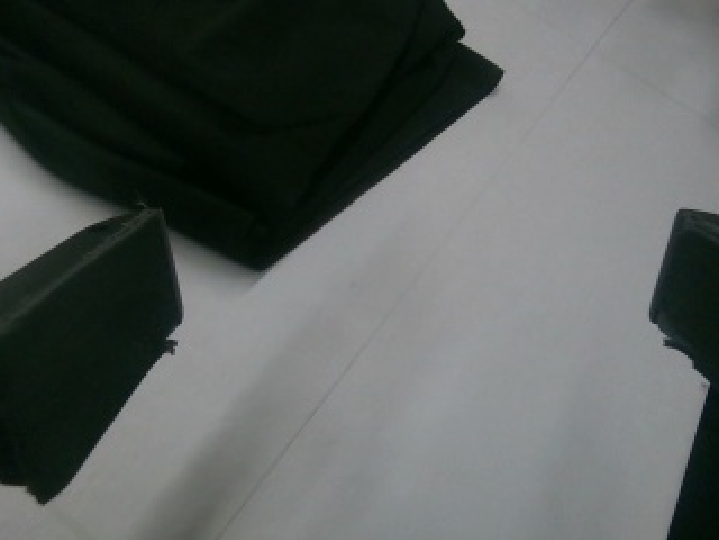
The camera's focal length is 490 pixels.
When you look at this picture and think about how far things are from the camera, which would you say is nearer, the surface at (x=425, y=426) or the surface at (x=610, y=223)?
surface at (x=425, y=426)
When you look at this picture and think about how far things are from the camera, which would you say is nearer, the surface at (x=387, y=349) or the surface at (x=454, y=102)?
surface at (x=387, y=349)
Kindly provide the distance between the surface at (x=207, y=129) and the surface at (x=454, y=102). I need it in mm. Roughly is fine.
112
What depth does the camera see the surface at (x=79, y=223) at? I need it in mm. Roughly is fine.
161
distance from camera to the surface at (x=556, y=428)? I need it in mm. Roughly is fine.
152
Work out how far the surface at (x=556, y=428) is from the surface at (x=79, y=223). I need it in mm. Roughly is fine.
167
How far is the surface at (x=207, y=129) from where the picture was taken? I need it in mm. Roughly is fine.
158
